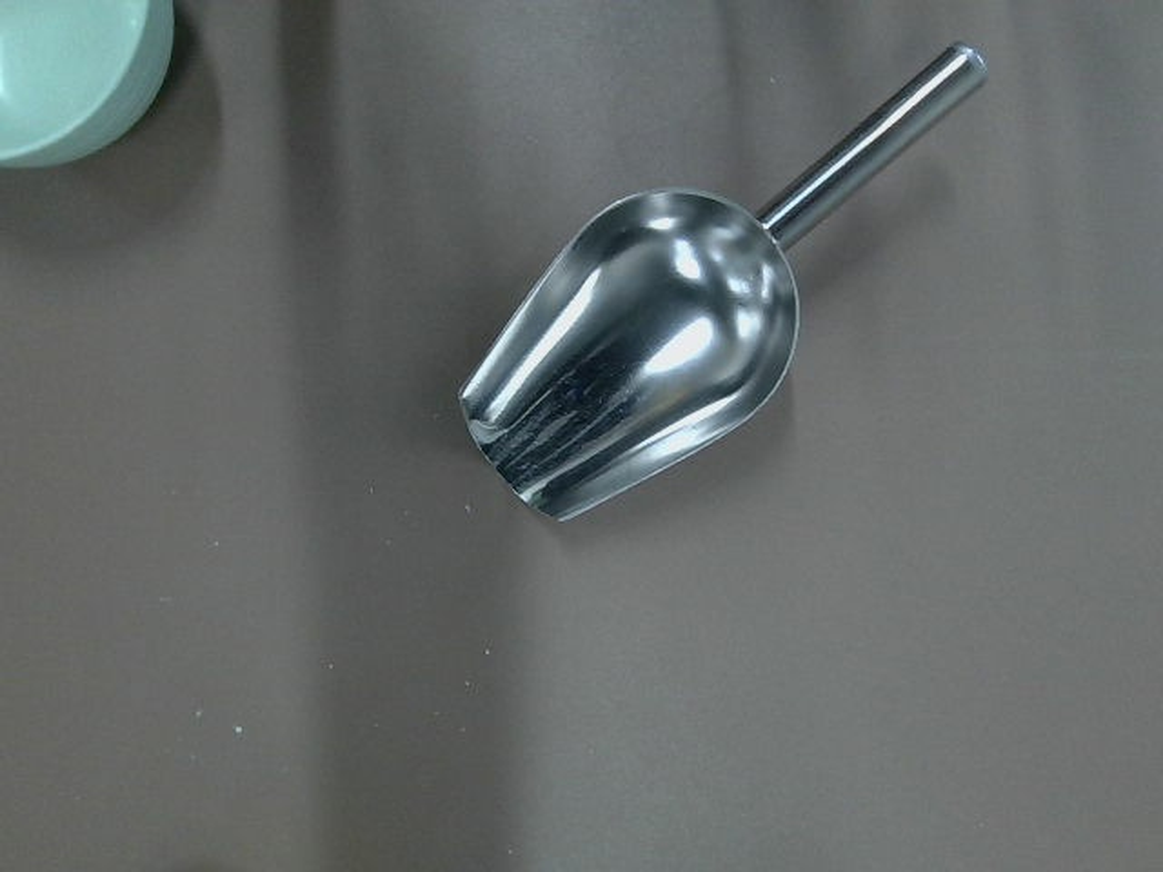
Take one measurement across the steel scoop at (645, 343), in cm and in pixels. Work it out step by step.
True size ≈ 21.1 cm
Opposite edges: (507, 482), (895, 94)
Apparent size = √((895 − 507)² + (482 − 94)²) = 549 px
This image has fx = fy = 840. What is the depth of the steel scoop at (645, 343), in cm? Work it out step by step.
Depth = focal length × true size / apparent size = 840 × 21.1 / 549 = 32.3 cm
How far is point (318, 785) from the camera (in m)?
0.369
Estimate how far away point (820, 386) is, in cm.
35.3
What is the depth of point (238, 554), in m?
0.373
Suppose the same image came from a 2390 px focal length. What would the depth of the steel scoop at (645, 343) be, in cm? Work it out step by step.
Depth = focal length × true size / apparent size = 2390 × 21.1 / 549 = 91.9 cm
